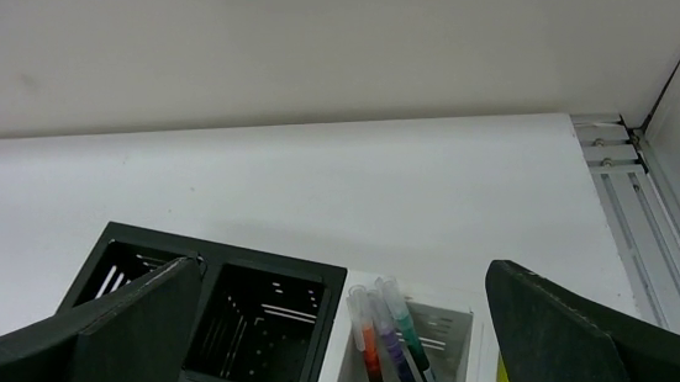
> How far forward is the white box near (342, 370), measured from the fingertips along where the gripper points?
roughly 0.034 m
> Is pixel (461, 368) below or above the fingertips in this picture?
below
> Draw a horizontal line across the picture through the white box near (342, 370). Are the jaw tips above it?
yes
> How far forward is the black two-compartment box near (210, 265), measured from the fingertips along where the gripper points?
roughly 0.106 m
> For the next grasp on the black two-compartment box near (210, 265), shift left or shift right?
left
